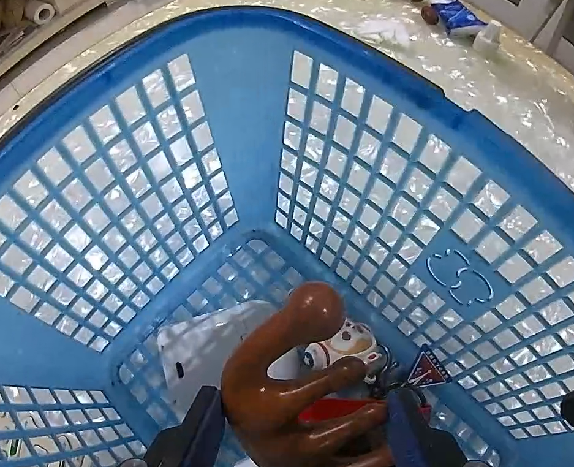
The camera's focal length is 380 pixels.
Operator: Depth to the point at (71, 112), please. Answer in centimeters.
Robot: 11.3 centimeters
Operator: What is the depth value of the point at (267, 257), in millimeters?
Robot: 225 millimeters
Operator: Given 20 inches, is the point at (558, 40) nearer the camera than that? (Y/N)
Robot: N
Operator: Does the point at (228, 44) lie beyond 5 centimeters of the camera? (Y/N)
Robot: Y
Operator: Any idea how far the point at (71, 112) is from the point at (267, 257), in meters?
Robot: 0.143 meters
